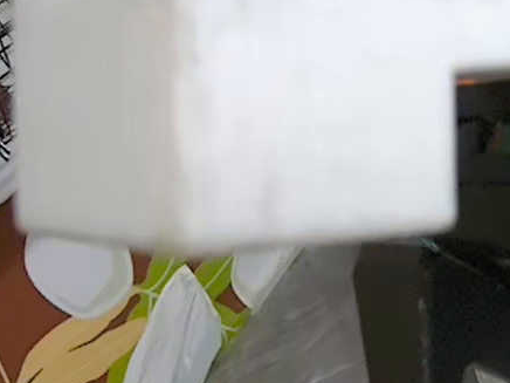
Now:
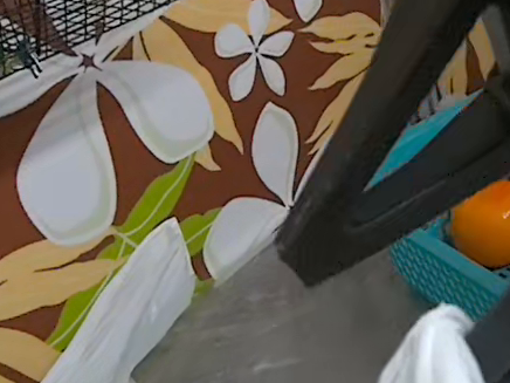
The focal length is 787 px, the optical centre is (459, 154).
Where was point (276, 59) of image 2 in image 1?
hidden
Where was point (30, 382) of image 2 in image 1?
out of view
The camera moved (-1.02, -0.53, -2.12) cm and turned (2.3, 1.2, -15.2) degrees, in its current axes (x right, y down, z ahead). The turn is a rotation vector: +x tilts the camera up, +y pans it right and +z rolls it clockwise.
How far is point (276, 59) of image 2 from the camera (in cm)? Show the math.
Match in image 1: hidden, so can't triangulate
Depth ≈ 80.2 cm
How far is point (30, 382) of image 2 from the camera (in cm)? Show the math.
Match in image 1: out of view, so can't triangulate
Depth ≈ 62.4 cm
